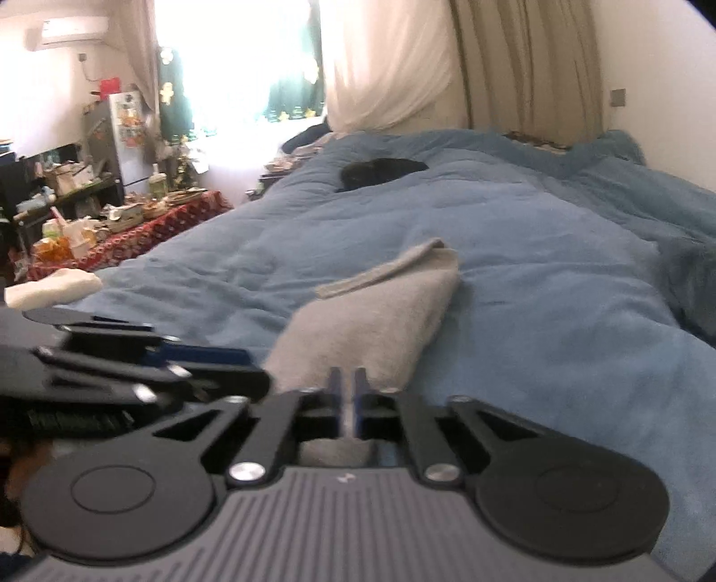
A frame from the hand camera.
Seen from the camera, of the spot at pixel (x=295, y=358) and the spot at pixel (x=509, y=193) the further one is the spot at pixel (x=509, y=193).
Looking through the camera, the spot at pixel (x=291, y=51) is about 171 cm away.
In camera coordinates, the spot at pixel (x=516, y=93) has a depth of 138 cm.
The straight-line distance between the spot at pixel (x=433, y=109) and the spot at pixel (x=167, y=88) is 216 cm.
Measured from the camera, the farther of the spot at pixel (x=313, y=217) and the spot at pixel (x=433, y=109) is the spot at pixel (x=433, y=109).
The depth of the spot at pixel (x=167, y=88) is 208 cm.
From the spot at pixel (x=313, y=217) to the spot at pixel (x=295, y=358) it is 55 cm.
